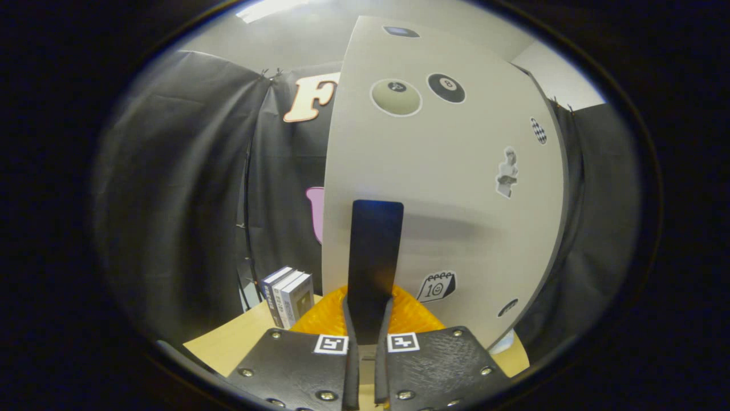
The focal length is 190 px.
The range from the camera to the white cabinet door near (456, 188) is 15 centimetres.
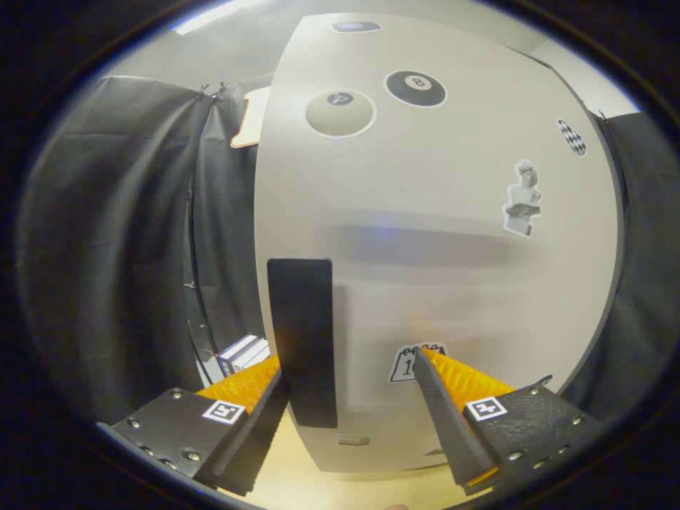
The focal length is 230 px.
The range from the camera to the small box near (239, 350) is 48 centimetres.
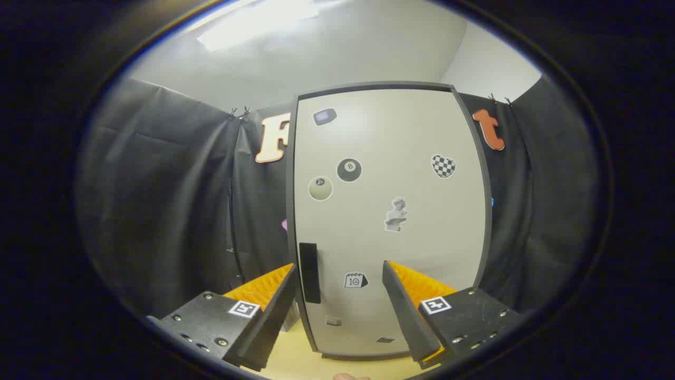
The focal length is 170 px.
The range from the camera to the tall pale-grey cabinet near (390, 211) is 27 centimetres.
